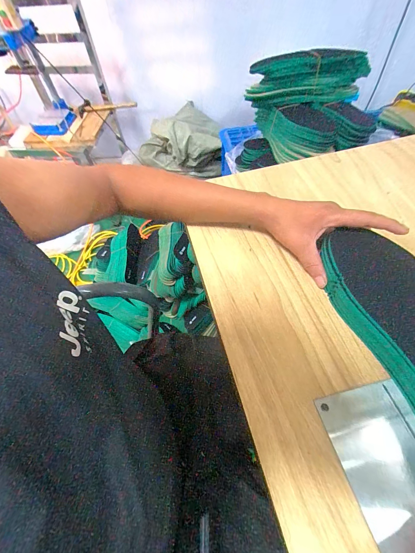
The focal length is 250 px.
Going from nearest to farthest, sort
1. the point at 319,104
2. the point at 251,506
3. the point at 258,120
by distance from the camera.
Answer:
1. the point at 251,506
2. the point at 319,104
3. the point at 258,120

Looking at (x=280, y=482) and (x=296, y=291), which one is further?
(x=296, y=291)

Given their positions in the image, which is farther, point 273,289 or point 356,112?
point 356,112

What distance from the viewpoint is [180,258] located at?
0.862 m

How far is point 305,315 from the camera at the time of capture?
29.7 centimetres

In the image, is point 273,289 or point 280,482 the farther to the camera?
point 273,289

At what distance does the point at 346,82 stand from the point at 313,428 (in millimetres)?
835

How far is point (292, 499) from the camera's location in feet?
0.682

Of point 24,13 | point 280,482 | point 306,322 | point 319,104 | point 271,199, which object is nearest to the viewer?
point 280,482

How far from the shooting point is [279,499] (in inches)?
8.21

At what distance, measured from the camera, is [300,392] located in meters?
0.251

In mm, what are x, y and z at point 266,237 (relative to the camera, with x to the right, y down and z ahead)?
(86, -57, 362)

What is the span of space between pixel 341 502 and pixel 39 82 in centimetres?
166.4

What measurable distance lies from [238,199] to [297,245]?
9.7cm

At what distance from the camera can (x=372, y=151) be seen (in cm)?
45.9

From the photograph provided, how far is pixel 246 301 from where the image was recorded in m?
0.309

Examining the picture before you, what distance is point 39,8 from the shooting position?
3.386 feet

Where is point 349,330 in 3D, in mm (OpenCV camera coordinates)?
(161, 61, 281)

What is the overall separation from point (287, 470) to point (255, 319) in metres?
0.143

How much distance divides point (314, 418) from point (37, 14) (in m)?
1.706

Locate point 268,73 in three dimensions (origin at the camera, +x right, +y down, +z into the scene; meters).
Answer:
(0.153, -0.505, 0.618)

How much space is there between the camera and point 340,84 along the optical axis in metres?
0.668

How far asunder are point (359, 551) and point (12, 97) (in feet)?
6.873
